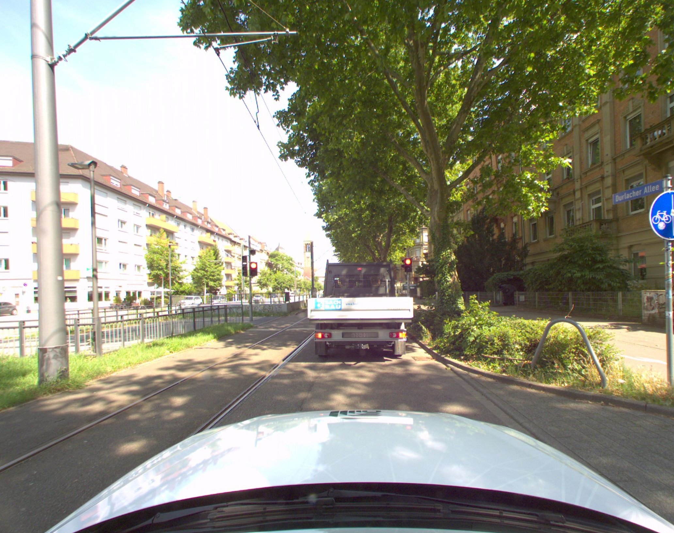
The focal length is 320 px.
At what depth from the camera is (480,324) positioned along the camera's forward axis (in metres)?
6.42

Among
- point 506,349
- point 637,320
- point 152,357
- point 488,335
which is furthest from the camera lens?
point 637,320

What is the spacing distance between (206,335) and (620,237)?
72.1 ft

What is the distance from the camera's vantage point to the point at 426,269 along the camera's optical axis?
40780 millimetres

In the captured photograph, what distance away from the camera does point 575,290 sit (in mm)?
14506

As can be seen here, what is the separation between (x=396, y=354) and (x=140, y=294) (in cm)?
5111

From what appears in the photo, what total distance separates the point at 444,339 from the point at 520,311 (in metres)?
11.0

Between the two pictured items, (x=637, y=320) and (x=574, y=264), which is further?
(x=574, y=264)

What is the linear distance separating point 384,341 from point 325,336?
125cm

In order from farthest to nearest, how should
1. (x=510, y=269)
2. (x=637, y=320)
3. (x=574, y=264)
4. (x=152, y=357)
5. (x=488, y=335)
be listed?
(x=510, y=269) > (x=574, y=264) > (x=637, y=320) > (x=152, y=357) > (x=488, y=335)

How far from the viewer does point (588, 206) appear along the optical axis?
19.9 meters

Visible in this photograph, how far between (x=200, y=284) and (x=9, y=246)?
19775 mm

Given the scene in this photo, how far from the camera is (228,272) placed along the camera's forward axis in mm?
77629

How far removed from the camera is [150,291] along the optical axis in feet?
144

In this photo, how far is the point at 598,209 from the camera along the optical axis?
65.1ft

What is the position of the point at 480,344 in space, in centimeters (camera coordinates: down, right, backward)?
(154, 286, -609)

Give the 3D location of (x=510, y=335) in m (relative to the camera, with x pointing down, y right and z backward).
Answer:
(1.27, 3.23, -5.68)

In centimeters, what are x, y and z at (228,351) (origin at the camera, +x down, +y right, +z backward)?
(222, -282, -828)

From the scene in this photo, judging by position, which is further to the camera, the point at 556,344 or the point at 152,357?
the point at 152,357

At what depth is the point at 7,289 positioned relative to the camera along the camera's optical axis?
1255 inches

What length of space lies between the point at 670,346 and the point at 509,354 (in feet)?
13.8

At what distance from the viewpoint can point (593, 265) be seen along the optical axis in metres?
12.7

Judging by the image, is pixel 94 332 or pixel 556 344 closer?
pixel 556 344
